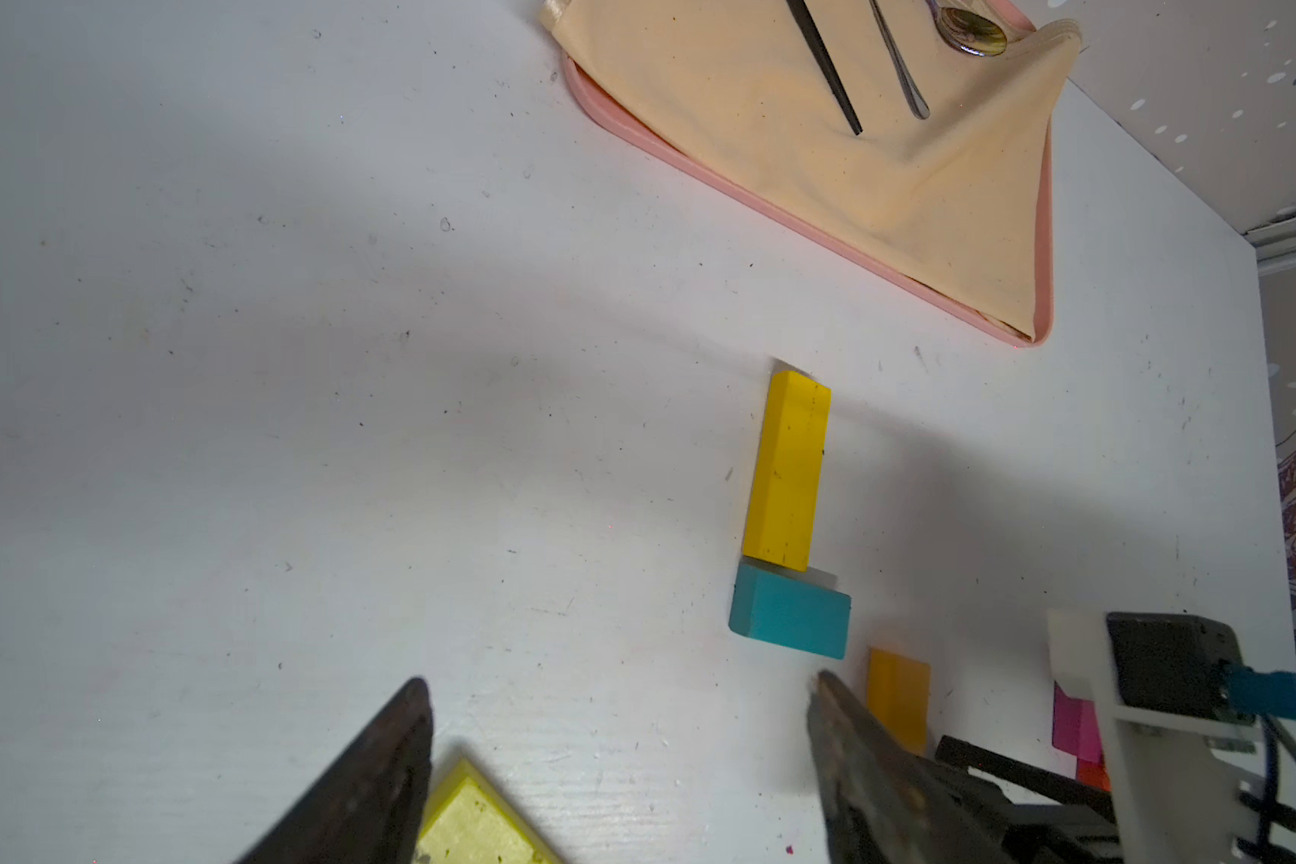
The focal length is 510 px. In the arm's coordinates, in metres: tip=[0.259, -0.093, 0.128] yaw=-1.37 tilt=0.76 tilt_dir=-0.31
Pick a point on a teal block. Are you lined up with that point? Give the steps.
Teal block: pixel (787, 613)
Where the gripper would land if it went straight down: (489, 597)
Gap right in the picture ≈ 0.134 m
Gap up in the picture ≈ -0.013 m
Picture right, in the arm's axes = (cos(yaw), sin(yaw)) = (cos(-1.37), sin(-1.37)) = (0.199, -0.980)
Picture up, in the arm's axes = (-sin(yaw), cos(yaw)) = (0.980, 0.199)
Move = gap right × picture right + gap up × picture up = 0.134 × (0.199, -0.980) + (-0.013) × (0.980, 0.199) = (0.014, -0.134) m
Target = tip + move = (0.259, -0.093) + (0.014, -0.134) = (0.273, -0.227) m
Length of the move = √(0.014² + (-0.134)²) = 0.135 m
Lined up (within 0.02 m)? 0.135 ≥ 0.02, so no
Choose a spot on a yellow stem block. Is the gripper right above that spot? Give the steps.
Yellow stem block: pixel (787, 471)
Where the gripper would land if it went straight down: (489, 597)
Gap right in the picture ≈ 0.139 m
Gap up in the picture ≈ 0.048 m
Picture right, in the arm's axes = (cos(yaw), sin(yaw)) = (cos(-1.37), sin(-1.37)) = (0.199, -0.980)
Picture up, in the arm's axes = (-sin(yaw), cos(yaw)) = (0.980, 0.199)
Move = gap right × picture right + gap up × picture up = 0.139 × (0.199, -0.980) + 0.048 × (0.980, 0.199) = (0.075, -0.127) m
Target = tip + move = (0.259, -0.093) + (0.075, -0.127) = (0.334, -0.220) m
Length of the move = √(0.075² + (-0.127)²) = 0.147 m
Lined up (within 0.02 m)? 0.147 ≥ 0.02, so no
